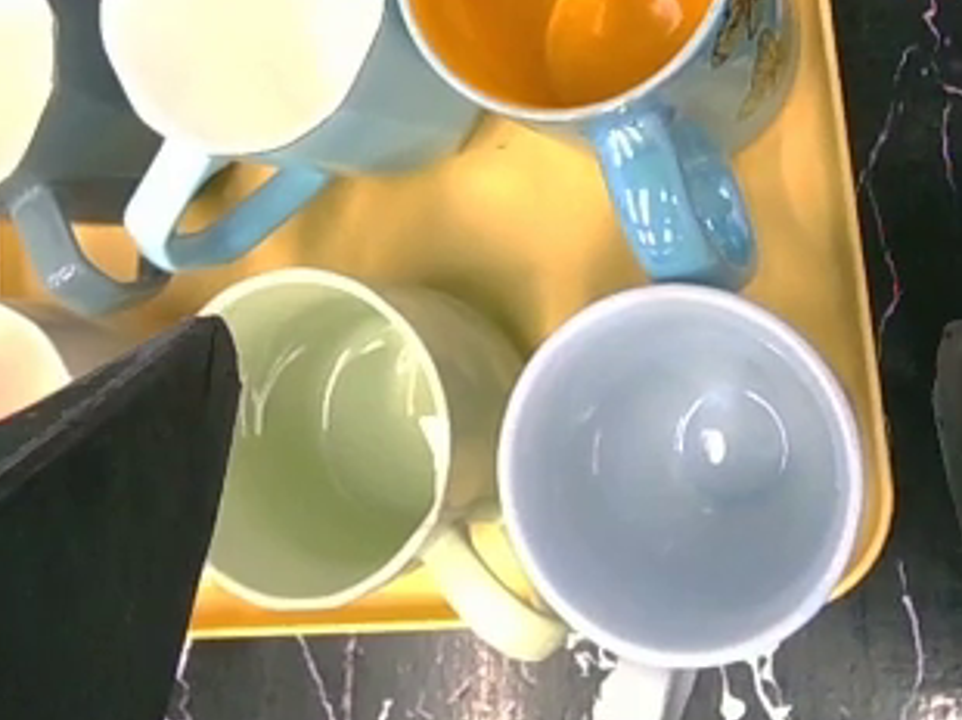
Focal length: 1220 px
Question: How broad is the pale blue mug (cm)? Round it. Tell me briefly.
Answer: To grasp the pale blue mug, the gripper must open about 8 centimeters.

